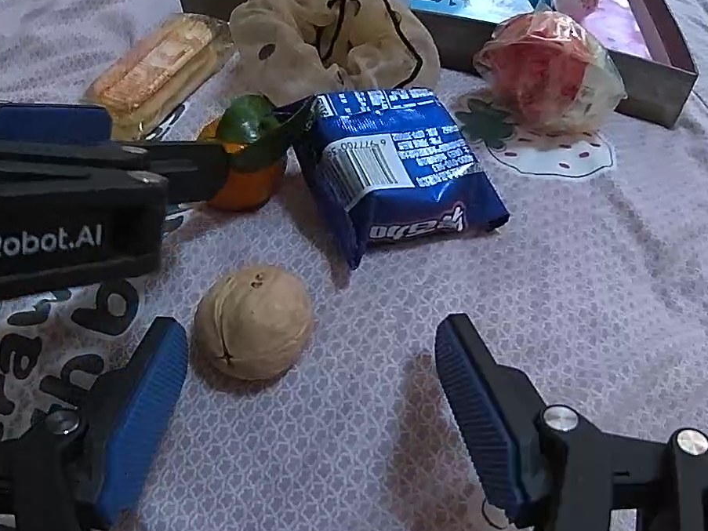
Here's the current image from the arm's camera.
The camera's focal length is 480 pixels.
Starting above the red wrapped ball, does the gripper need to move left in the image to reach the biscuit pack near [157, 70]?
yes

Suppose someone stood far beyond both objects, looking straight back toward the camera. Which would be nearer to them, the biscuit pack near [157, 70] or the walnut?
the biscuit pack

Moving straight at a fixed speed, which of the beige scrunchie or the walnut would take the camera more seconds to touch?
the beige scrunchie

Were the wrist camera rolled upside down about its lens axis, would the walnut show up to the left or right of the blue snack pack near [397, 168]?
right

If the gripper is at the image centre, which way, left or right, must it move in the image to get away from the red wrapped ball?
left

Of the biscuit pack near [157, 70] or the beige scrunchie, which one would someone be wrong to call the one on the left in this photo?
the beige scrunchie

